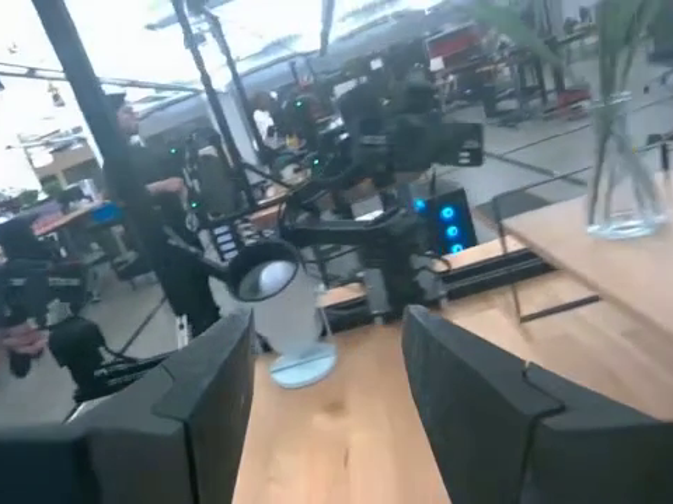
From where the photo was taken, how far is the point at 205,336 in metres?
0.082

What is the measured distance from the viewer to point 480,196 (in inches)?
141.43

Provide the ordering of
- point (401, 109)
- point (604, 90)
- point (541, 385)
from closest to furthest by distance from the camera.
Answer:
point (541, 385) → point (604, 90) → point (401, 109)

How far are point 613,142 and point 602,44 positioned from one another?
3.47 inches

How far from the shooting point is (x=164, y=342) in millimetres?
2986

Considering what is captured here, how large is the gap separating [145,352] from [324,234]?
2.633 metres

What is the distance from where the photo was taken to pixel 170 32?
4.229 m

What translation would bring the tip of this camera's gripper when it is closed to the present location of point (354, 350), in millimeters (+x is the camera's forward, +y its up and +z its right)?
(573, -130, 24)

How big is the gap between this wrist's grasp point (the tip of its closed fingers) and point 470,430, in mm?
39

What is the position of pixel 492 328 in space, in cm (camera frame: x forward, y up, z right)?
(63.3, -10.3, 20.9)

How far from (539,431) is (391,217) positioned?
655 mm

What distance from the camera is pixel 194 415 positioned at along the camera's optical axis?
5.7cm

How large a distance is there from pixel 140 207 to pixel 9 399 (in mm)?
3087

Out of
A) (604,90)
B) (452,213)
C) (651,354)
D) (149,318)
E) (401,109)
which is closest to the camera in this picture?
(604,90)

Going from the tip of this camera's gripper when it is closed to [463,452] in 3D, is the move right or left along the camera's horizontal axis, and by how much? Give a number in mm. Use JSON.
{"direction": "right", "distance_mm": 23}

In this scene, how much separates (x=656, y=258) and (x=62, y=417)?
2.901 m

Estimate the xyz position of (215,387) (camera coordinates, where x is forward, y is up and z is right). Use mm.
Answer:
(65, -20, -18)

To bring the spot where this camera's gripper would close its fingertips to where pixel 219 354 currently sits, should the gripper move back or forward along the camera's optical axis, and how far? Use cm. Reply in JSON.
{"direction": "back", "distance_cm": 3.6}

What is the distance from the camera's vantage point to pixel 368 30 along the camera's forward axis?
4.269 meters

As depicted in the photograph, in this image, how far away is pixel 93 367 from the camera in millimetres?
790

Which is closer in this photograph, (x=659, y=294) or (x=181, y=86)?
(x=659, y=294)

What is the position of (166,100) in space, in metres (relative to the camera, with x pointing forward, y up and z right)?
(4.268, 1.496, -1.676)

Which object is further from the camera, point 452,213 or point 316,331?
point 452,213

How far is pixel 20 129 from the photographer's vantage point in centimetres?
408.7

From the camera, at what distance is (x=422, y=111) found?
1.915 ft

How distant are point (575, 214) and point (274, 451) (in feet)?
1.434

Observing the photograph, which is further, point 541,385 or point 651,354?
point 651,354
